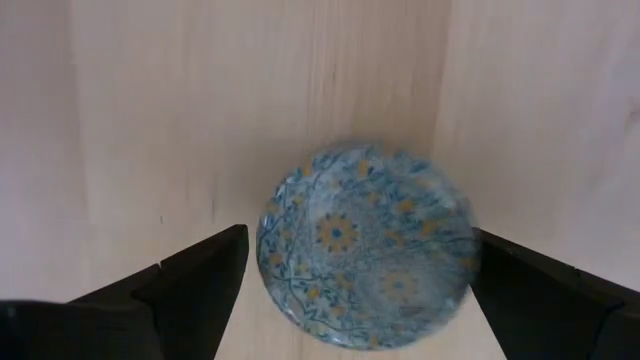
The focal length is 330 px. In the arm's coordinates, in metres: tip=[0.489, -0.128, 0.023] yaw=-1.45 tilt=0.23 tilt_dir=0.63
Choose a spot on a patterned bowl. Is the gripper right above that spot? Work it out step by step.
Patterned bowl: at (369, 248)
Spot straight below the gripper: (352, 239)
Error right in the picture ≈ 0.005 m
Error up in the picture ≈ 0.003 m
Picture right, in the arm's axes = (cos(yaw), sin(yaw)) = (cos(-1.45), sin(-1.45)) = (0.121, -0.993)
Picture up, in the arm's axes = (-sin(yaw), cos(yaw)) = (0.993, 0.121)
Move = error right × picture right + error up × picture up = 0.005 × (0.121, -0.993) + 0.003 × (0.993, 0.121) = (0.004, -0.005) m
Target = tip + move = (0.489, -0.128) + (0.004, -0.005) = (0.493, -0.133) m
Distance to move = √(0.004² + (-0.005)²) = 0.006 m
Lined up (within 0.02 m)? 0.006 < 0.02, so yes
